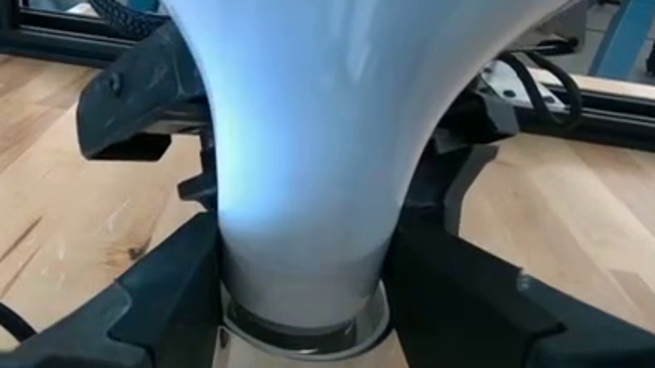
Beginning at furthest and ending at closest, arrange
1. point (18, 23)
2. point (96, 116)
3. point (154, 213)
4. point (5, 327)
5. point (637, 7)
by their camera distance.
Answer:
point (637, 7), point (18, 23), point (154, 213), point (5, 327), point (96, 116)

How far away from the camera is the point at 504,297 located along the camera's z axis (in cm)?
7.2

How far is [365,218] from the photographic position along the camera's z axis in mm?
87

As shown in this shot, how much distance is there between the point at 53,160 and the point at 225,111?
233 mm

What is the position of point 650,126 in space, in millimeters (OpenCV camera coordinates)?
(241, -44, 436)

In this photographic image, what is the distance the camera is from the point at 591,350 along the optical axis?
0.184 feet

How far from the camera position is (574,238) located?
30.6 centimetres

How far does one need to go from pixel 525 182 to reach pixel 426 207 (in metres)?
0.165

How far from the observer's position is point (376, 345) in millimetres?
103

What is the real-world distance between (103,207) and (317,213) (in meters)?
0.194

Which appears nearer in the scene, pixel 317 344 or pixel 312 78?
pixel 312 78

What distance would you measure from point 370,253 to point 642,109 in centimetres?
45.5

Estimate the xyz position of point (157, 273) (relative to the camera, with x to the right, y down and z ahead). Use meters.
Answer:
(-0.024, 0.013, 0.076)

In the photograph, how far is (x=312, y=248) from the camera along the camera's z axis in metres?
0.087

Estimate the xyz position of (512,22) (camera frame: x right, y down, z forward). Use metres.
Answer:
(0.023, -0.020, 0.069)

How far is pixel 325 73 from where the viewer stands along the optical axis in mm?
68

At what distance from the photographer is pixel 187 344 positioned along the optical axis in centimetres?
7.6

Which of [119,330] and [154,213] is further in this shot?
[154,213]

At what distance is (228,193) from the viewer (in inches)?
3.46

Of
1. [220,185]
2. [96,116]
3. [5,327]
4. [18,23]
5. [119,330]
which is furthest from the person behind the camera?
[18,23]

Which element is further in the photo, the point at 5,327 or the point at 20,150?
the point at 20,150

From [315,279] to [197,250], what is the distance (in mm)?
20

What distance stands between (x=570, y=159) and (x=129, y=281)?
0.381m
